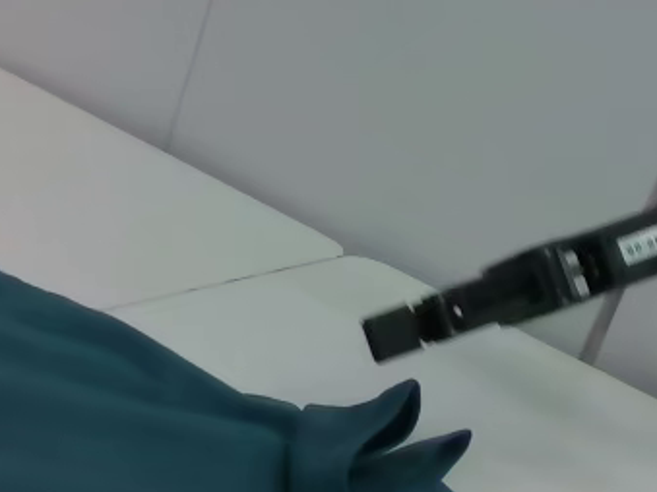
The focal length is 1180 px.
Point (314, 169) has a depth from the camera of 93.9 cm.
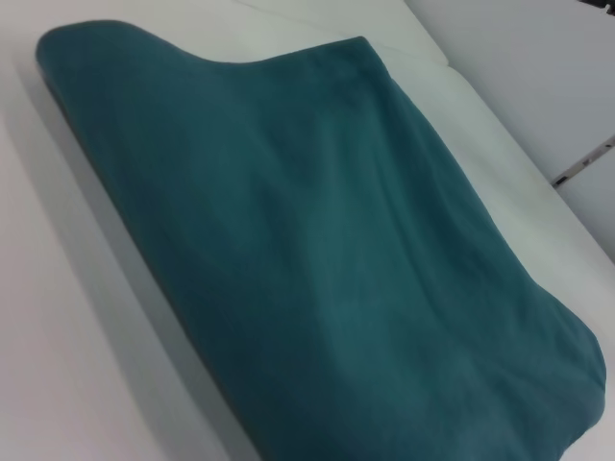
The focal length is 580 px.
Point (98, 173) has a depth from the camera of 23.2 cm.
